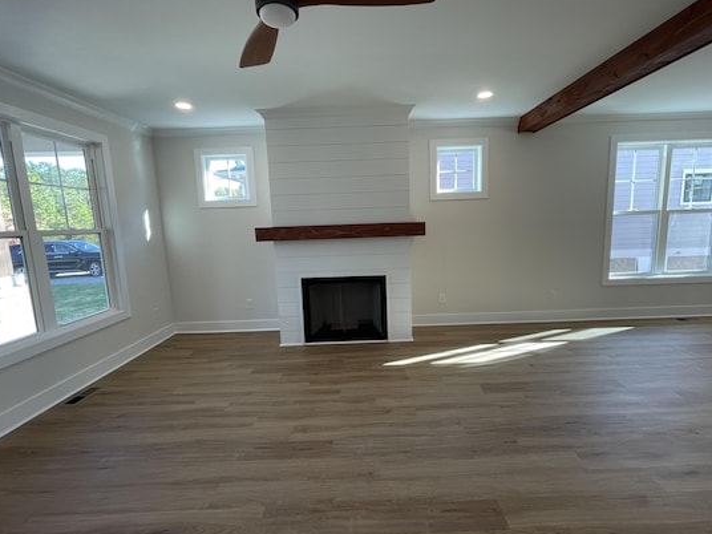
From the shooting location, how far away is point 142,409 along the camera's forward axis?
259 centimetres

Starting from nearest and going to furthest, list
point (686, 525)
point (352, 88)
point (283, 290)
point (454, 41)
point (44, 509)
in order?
point (686, 525) < point (44, 509) < point (454, 41) < point (352, 88) < point (283, 290)

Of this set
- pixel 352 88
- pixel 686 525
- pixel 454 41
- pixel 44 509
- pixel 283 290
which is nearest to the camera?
pixel 686 525

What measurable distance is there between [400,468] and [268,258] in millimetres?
3078

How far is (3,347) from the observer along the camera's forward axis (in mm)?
2470

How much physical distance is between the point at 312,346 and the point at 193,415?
1505mm

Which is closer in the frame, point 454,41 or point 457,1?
point 457,1

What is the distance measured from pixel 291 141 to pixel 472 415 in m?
3.15

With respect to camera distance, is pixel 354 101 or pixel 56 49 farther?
pixel 354 101

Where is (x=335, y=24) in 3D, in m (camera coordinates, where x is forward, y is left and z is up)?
(1.90, 0.11, 1.43)

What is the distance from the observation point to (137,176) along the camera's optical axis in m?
3.86

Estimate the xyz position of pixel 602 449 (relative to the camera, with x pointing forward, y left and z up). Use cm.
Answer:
(182, -147, -108)

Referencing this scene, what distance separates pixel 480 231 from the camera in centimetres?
404

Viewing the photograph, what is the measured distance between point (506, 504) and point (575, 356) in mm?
2103

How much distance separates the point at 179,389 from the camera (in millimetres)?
2874

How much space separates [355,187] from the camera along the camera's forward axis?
3.59 m

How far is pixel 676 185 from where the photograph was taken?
3905 mm

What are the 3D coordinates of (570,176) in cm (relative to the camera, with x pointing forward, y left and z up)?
(387, -271, 114)

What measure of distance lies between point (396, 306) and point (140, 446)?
100 inches

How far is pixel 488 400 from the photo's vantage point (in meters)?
2.39

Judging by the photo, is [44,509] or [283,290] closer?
[44,509]

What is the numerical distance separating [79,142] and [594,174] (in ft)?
18.7

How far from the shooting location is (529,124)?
11.8 ft
